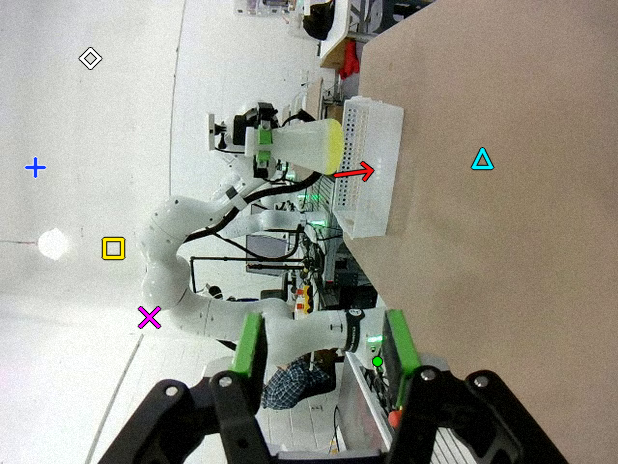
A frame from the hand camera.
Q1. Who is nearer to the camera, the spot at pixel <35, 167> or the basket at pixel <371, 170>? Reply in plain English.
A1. Looking at the spot at pixel <35, 167> and the basket at pixel <371, 170>, what sits nearer the lens is the basket at pixel <371, 170>.

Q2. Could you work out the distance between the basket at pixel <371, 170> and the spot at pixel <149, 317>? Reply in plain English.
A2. A string stretched from the basket at pixel <371, 170> to the spot at pixel <149, 317> would measure 397 cm.

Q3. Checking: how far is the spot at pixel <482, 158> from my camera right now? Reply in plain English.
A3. The spot at pixel <482, 158> lies at roughly 40 cm from the camera.

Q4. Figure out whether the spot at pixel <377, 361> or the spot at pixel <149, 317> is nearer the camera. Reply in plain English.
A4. Weighing the spot at pixel <149, 317> against the spot at pixel <377, 361> for camera distance, the nearer is the spot at pixel <377, 361>.

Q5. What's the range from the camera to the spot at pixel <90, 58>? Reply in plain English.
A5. In this image, the depth of the spot at pixel <90, 58> is roughly 329 cm.

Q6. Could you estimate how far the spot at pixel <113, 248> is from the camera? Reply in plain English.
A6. The spot at pixel <113, 248> has a depth from the camera of 416 cm.

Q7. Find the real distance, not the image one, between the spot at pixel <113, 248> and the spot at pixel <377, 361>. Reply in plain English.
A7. The segment joining the spot at pixel <113, 248> and the spot at pixel <377, 361> has a length of 430 cm.

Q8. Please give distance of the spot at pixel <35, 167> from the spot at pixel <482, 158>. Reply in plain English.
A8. The direct distance between the spot at pixel <35, 167> and the spot at pixel <482, 158> works out to 504 cm.

